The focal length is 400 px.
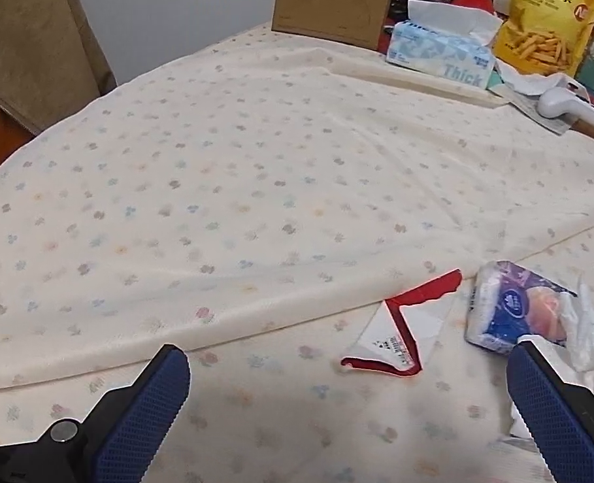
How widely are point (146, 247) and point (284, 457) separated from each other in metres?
0.138

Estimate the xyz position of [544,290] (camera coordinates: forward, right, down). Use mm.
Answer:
(206, 146, 30)

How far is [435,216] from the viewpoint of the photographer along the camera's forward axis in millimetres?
273

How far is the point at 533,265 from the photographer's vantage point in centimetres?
25.1

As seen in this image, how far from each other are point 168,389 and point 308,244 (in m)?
0.150

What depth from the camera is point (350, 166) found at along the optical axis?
303mm

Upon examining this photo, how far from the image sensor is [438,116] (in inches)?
15.44

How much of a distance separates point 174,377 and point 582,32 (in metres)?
0.855

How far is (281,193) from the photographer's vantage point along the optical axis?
0.886 feet

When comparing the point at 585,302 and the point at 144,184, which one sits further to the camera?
the point at 144,184

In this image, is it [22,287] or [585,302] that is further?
[22,287]

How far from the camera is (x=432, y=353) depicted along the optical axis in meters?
0.195

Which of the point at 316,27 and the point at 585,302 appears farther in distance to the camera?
the point at 316,27

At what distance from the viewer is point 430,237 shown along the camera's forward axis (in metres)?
0.254

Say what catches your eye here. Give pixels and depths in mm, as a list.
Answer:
- worktop [215,183]: 271 mm

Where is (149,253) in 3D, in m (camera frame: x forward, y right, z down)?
(0.220, -0.085, 0.007)

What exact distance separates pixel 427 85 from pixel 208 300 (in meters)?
0.375

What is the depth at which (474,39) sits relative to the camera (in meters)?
0.451
